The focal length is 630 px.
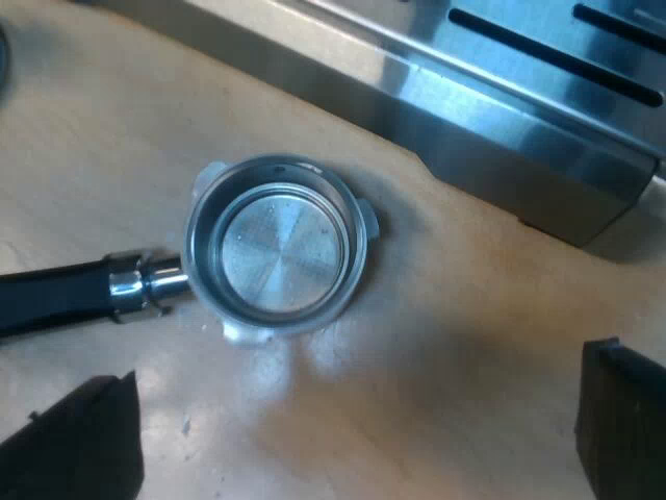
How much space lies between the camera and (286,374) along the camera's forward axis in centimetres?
23.7

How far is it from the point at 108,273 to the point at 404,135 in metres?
0.11

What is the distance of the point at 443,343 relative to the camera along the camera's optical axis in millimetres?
235

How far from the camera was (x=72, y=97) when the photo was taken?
253 mm

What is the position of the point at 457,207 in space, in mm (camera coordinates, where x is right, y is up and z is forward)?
(43, 20, 240)

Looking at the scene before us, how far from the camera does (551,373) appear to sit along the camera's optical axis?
0.760 feet

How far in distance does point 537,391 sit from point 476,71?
0.12 meters

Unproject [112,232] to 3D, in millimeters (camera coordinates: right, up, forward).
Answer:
(-88, 11, 246)

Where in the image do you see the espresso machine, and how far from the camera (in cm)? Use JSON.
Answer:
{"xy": [500, 115], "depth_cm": 18.7}

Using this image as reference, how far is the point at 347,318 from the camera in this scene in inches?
9.36

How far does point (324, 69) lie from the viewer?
0.20m

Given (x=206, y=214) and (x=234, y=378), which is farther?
(x=234, y=378)

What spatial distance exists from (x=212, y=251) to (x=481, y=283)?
0.323 feet

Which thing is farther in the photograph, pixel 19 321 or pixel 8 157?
pixel 8 157

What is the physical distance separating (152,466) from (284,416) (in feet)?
0.17

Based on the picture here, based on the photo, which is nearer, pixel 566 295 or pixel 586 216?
pixel 586 216

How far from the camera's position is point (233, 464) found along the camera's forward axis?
0.23 meters

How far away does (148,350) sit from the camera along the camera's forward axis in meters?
0.24
